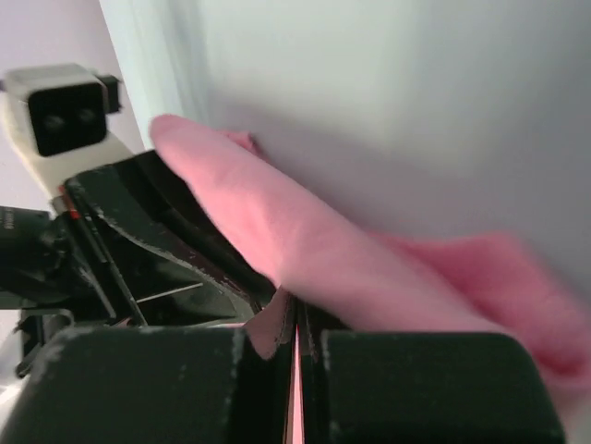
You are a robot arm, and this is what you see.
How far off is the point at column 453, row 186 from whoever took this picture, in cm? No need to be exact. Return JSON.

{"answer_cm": 12}

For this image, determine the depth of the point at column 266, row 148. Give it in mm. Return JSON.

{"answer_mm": 225}

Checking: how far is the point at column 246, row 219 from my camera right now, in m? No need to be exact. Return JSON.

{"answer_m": 0.18}

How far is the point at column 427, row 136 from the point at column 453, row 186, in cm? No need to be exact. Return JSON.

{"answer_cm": 2}

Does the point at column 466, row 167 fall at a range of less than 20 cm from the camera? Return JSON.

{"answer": true}

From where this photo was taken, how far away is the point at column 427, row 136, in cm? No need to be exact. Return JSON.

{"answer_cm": 12}

